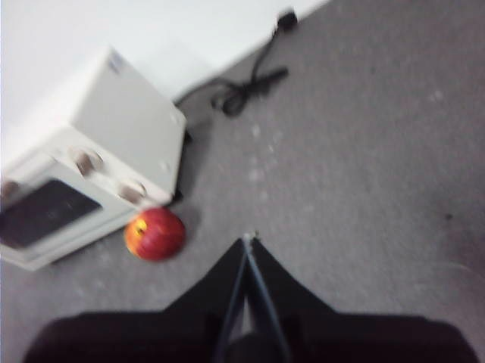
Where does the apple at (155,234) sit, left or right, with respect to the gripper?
left

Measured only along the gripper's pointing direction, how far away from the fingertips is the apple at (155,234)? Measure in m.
0.266

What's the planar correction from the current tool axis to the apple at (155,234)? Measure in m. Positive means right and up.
-0.118, -0.149

